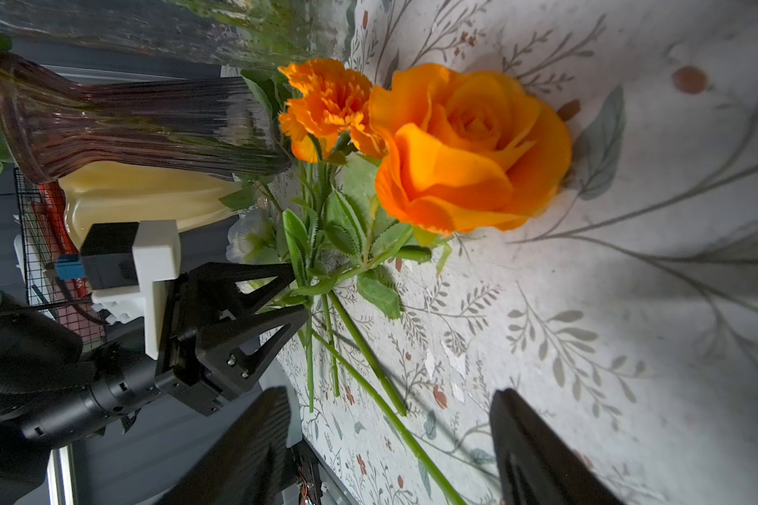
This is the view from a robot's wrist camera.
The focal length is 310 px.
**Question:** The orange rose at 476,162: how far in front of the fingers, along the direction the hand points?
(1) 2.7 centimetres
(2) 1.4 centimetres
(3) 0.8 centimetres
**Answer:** (1)

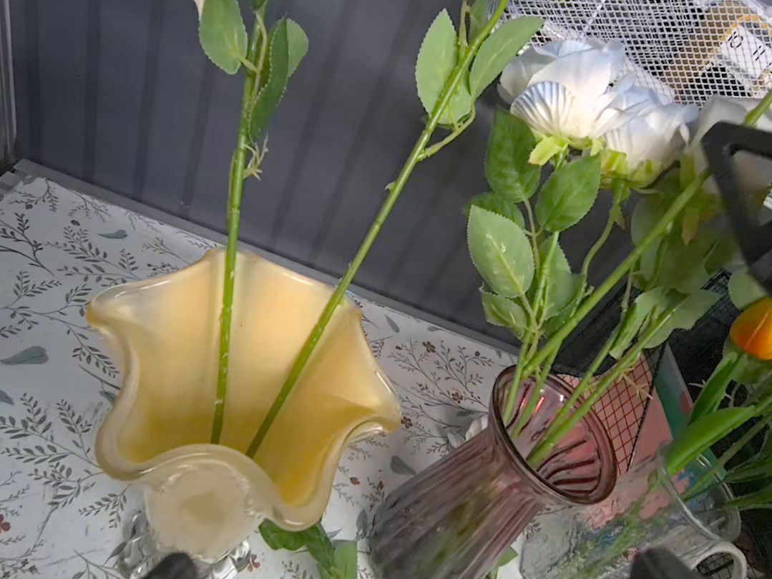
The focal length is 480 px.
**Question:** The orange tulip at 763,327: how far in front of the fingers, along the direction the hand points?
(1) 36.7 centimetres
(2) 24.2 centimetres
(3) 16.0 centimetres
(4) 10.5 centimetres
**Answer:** (2)

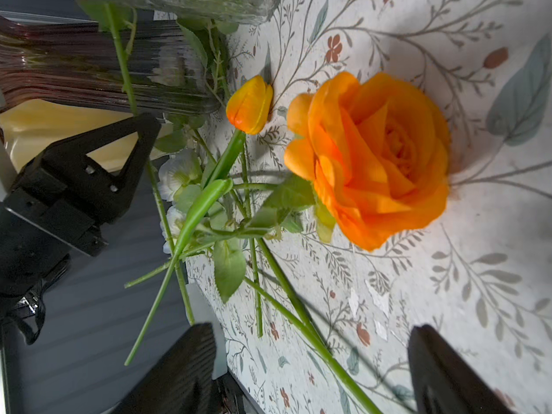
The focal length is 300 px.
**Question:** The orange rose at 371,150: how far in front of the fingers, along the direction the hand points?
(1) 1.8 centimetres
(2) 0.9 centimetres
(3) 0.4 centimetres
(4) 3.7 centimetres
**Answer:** (4)

